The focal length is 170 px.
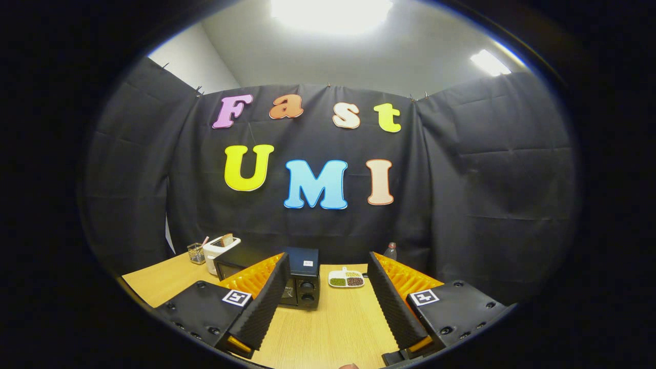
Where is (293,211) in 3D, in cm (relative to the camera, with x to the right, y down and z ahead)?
(-22.1, 13.3, 94.3)

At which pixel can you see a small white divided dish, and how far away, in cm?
(346, 279), 59.0 cm

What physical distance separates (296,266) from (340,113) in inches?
43.55

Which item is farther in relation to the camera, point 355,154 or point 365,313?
point 355,154

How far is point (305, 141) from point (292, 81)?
79.10 inches

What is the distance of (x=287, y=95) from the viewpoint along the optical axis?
104.5cm

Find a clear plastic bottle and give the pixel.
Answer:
[390, 251]

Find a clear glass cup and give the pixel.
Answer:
(196, 252)

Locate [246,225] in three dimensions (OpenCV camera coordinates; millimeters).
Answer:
(-514, 237, 899)

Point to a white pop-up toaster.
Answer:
[219, 250]

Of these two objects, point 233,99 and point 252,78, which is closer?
point 233,99

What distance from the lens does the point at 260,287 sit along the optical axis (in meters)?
0.083

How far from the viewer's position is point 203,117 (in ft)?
3.021

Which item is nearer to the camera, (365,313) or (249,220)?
(365,313)

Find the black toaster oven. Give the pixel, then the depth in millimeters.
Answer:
(300,279), 404 millimeters

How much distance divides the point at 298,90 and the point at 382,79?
162.1cm

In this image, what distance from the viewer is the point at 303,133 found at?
3.328ft

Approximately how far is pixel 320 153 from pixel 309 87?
0.690 m

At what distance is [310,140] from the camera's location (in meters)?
1.013

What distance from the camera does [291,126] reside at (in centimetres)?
101.2

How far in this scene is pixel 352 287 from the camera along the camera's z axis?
54.4 cm

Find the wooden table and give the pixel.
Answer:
(328, 328)

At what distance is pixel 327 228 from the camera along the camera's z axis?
0.951 m
